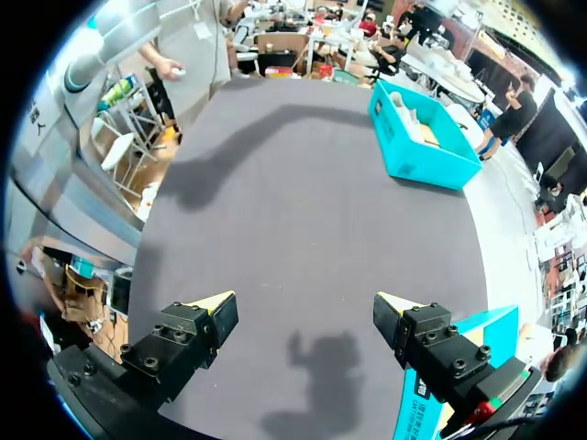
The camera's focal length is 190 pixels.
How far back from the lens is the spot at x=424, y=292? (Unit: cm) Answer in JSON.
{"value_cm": 36}
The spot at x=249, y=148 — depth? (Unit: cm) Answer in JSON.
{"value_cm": 49}
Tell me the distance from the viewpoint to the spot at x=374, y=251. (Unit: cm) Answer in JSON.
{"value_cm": 40}
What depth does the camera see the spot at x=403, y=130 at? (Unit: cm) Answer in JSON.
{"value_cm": 40}
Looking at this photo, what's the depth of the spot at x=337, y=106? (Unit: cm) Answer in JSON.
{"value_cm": 62}
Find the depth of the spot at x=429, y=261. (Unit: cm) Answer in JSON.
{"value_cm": 40}
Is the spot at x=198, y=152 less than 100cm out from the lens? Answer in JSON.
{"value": true}
